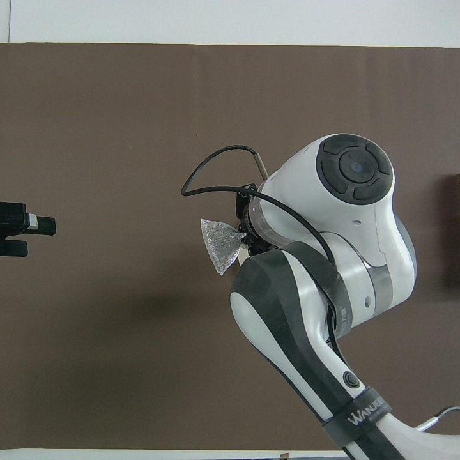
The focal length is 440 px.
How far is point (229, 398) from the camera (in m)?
0.819
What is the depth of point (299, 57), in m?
0.893
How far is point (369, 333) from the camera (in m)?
0.837
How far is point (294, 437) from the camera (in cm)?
81.3
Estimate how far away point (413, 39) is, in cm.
90.5
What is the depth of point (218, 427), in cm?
81.4
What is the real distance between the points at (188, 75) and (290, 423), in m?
0.709
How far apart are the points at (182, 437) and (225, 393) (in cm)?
11.4
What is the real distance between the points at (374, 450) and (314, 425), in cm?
52.9
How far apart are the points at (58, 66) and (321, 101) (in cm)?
54.0
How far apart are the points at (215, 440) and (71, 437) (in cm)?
26.7
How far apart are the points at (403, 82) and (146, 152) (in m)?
0.540
